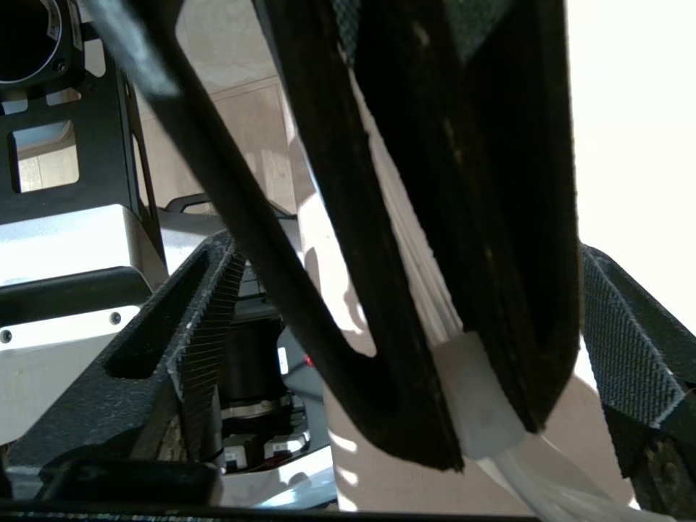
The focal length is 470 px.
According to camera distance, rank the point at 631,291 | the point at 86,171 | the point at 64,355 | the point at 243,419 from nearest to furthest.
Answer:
the point at 631,291 < the point at 64,355 < the point at 86,171 < the point at 243,419

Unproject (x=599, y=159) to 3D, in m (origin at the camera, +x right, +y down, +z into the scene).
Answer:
(0.107, -0.043, 0.193)

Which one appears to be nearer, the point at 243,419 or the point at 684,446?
the point at 684,446

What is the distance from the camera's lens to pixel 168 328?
9.0 centimetres

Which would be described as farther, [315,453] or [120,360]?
[315,453]

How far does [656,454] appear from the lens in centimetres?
7.5

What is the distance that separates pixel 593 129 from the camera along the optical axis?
0.194 m

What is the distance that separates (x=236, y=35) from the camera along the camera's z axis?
106.1cm

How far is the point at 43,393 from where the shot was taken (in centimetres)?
26.4

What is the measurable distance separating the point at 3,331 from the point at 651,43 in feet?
1.571

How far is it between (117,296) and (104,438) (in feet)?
1.172

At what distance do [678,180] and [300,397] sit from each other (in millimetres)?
664

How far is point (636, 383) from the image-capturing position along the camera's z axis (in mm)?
82

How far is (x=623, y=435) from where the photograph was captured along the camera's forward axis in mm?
85

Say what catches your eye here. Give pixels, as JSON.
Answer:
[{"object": "toothbrush", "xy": [478, 406]}]

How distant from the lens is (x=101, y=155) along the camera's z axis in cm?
39.1

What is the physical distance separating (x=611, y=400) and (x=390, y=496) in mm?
140

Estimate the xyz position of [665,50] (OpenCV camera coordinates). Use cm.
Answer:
(13.5, -8.9, 19.1)
